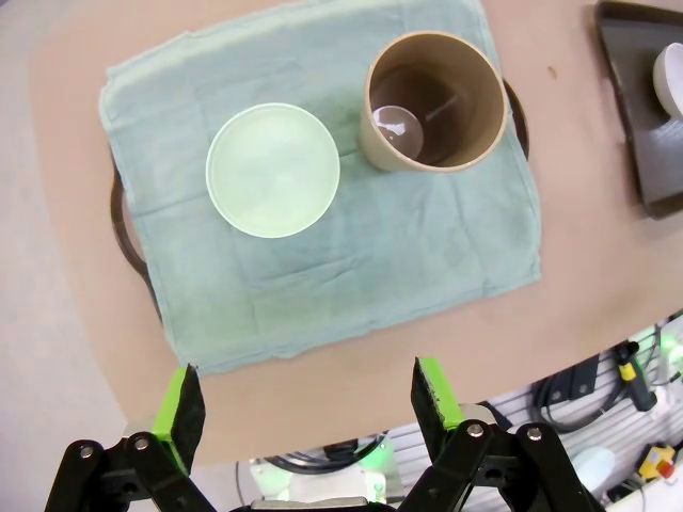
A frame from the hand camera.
the light green bowl measured width: 4.6 inches.
the light green bowl camera depth: 13.6 inches.
range to the tan cup: 12.5 inches.
